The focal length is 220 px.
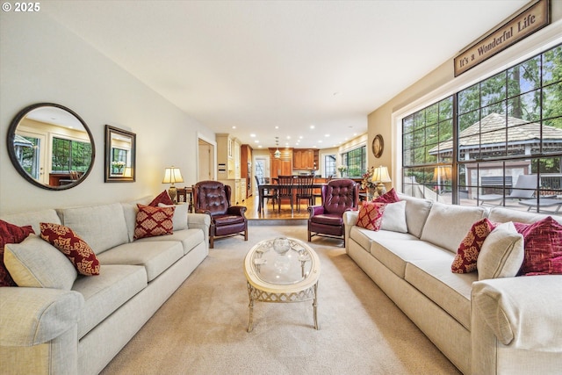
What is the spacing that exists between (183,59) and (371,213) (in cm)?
321

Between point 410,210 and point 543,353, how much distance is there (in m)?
1.92

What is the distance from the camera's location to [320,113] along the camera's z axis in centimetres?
541

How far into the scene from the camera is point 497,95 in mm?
2559

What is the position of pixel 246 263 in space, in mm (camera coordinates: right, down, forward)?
(-297, 646, 1869)

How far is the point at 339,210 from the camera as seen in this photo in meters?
4.05

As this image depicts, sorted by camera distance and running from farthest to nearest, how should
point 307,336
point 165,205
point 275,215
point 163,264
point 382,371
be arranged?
point 275,215 → point 165,205 → point 163,264 → point 307,336 → point 382,371

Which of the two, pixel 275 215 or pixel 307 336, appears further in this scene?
pixel 275 215

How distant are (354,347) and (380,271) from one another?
0.92m

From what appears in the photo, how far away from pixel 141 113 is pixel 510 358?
4724mm

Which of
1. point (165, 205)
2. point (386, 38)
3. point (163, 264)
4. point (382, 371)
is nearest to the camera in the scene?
point (382, 371)

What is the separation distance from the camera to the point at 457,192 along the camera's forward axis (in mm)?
3160

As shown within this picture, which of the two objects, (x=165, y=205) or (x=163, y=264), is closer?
(x=163, y=264)

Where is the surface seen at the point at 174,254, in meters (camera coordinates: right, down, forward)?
(-1.10, 0.69, 2.25)

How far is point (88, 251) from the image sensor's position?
4.95 feet

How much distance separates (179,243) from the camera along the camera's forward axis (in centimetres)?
241

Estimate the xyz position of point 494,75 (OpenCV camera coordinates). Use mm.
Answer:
(2520, -1314, 2576)

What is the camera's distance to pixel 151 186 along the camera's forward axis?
3.91m

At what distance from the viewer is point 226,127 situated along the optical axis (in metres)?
6.78

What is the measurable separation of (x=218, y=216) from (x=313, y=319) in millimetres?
2690

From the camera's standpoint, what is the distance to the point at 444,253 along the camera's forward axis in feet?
6.68

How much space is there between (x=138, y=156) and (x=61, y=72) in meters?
1.46

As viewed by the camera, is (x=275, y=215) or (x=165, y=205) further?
(x=275, y=215)
